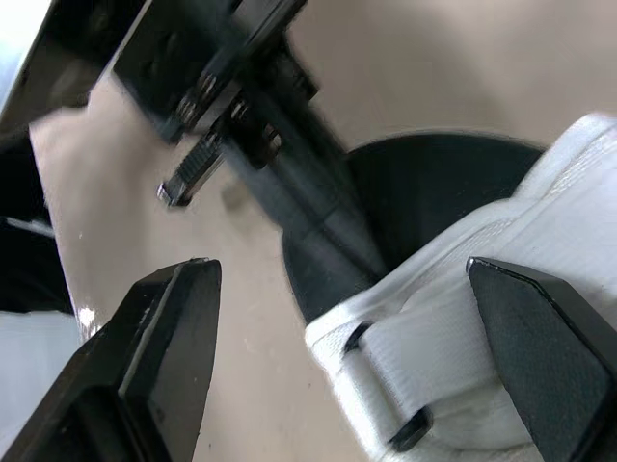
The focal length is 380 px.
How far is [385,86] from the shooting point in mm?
141

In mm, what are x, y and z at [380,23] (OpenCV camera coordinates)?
(27, -82, 147)

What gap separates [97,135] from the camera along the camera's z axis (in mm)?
226

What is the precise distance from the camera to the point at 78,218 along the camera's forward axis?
0.22m

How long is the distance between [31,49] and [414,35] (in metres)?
0.12

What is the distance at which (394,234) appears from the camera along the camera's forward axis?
0.12 metres

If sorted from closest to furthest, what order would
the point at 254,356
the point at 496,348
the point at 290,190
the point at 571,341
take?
the point at 571,341
the point at 496,348
the point at 290,190
the point at 254,356

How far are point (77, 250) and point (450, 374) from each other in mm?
216

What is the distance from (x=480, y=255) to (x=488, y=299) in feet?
0.05

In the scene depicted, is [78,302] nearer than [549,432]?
No

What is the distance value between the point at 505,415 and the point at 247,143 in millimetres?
102

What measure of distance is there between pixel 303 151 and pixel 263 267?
0.06 meters

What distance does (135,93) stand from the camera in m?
0.10

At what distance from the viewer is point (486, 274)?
0.299 feet

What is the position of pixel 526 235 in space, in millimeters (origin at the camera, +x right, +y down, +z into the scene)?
(53, 0, 93)

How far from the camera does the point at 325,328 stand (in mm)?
118

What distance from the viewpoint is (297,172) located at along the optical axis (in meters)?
0.12

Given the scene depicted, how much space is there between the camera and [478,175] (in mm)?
117

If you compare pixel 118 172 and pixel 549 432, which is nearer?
pixel 549 432

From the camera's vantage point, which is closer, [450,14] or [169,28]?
[169,28]

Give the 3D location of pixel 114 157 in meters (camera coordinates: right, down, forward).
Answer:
(-0.113, -0.044, 0.216)

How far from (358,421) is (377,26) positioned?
0.459 feet

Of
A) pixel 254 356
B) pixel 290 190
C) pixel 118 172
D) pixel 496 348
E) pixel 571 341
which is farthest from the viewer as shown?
pixel 118 172
